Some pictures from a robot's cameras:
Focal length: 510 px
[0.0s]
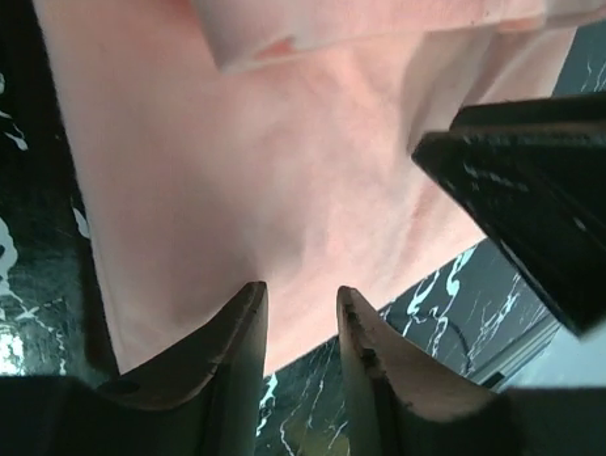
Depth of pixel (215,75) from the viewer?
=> ~126 millimeters
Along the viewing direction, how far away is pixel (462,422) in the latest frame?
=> ~42 millimeters
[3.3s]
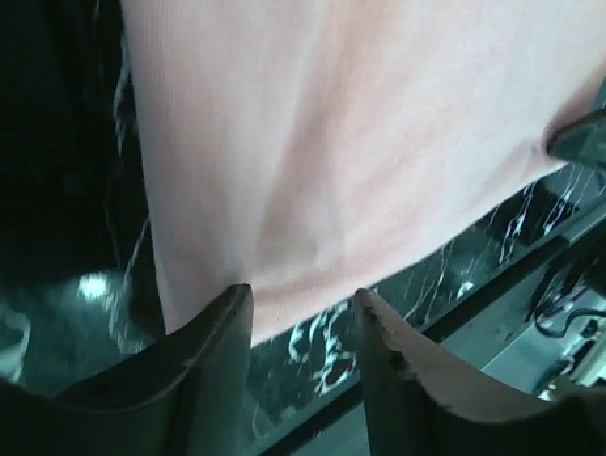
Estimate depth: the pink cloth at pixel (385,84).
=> ~147 millimeters
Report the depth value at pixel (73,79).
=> ~96 millimeters
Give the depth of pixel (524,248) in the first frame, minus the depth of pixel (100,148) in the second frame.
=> 56 millimeters
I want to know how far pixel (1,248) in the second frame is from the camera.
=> ~105 millimeters
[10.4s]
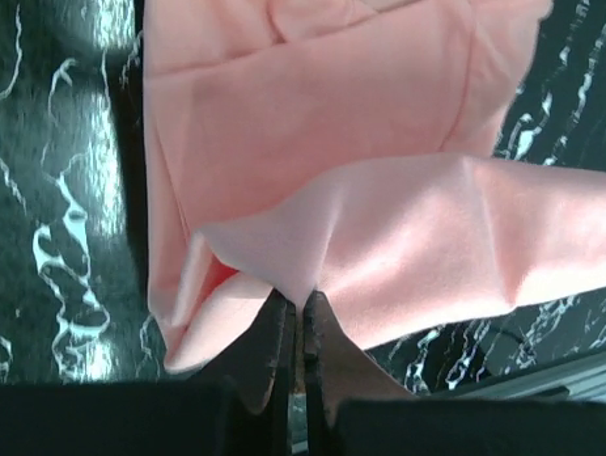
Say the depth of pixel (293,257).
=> ~144 millimeters
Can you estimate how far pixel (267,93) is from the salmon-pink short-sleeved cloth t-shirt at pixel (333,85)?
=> ~36 millimeters
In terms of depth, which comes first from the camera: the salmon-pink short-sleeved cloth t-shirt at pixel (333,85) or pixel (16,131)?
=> pixel (16,131)
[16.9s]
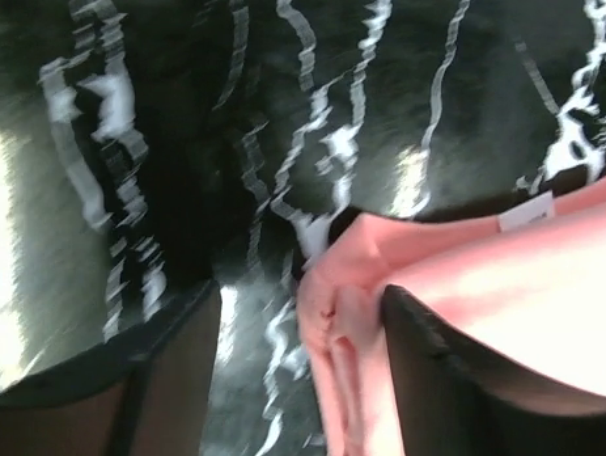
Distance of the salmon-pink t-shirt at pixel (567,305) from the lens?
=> ~165 millimeters
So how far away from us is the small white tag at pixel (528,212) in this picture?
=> ~187 millimeters
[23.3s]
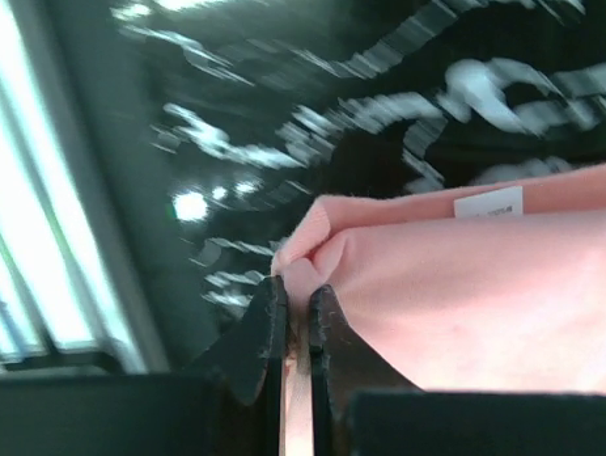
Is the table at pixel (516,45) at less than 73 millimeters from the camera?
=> no
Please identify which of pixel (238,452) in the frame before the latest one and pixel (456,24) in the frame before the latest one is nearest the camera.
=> pixel (456,24) in the frame before the latest one
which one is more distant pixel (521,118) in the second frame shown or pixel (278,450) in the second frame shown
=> pixel (278,450) in the second frame shown
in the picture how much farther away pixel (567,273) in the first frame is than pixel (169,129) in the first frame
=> ~30 millimeters
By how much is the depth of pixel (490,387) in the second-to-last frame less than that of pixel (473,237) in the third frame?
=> 108 millimeters
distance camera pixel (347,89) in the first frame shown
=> ~153 millimeters
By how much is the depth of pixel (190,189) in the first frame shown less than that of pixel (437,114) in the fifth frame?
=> 45 millimeters
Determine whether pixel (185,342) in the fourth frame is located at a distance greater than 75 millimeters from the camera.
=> yes
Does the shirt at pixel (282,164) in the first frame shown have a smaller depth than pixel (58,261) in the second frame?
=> no
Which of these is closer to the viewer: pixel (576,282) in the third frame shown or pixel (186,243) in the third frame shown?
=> pixel (576,282) in the third frame shown
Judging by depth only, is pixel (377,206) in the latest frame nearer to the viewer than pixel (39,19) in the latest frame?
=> yes
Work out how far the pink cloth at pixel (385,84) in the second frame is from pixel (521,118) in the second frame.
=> ~92 millimeters
